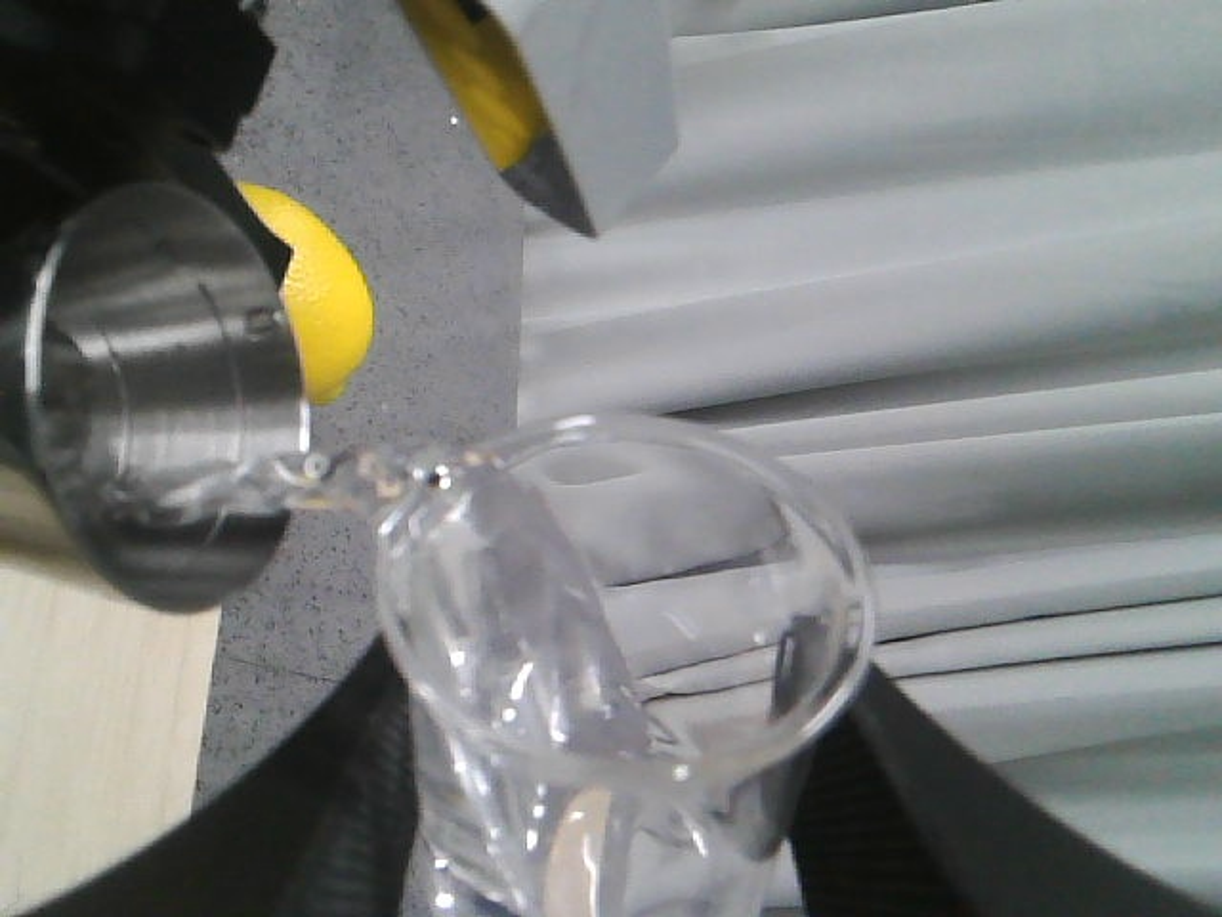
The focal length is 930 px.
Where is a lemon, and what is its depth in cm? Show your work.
Position in the image: (329, 300)
Edges: (291, 197), (349, 377)
Apparent size = √((349 − 291)² + (377 − 197)²) = 189 px
Physical size ≈ 6.8 cm
Distance = focal length × physical size / apparent size = 930 × 6.8 / 189 = 33.5 cm
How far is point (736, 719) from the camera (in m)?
0.107
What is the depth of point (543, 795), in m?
0.094
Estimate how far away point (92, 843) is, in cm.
29.1
